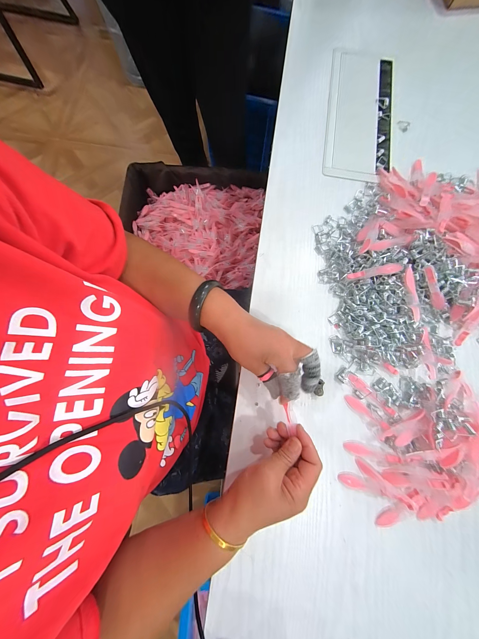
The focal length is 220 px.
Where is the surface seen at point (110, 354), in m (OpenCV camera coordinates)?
(-0.124, 0.034, 0.211)

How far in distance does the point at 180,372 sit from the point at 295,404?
0.619ft

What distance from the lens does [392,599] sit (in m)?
0.283

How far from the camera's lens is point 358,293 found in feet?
1.088

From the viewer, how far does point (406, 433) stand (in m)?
0.293

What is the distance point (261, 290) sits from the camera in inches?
13.54

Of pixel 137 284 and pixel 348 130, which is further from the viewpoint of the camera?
pixel 348 130

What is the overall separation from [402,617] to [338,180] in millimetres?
631

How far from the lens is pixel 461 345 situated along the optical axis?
339 millimetres

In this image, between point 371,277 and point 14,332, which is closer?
point 14,332

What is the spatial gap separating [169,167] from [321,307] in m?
0.724

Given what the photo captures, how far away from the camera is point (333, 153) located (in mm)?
384

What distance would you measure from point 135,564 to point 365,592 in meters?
0.289

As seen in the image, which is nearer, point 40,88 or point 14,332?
point 14,332

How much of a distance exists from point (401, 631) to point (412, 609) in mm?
27

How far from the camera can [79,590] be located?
17.1 cm

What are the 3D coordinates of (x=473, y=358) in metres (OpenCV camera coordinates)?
(0.362, 0.060, 0.339)

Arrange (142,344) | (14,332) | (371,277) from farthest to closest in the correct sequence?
1. (371,277)
2. (142,344)
3. (14,332)

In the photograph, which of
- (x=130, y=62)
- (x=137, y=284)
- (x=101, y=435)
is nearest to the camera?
(x=101, y=435)

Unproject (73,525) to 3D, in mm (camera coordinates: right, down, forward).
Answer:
(-126, 156, 166)

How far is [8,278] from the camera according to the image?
0.146 meters

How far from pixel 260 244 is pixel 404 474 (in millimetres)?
384

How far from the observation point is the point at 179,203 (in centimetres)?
74.0
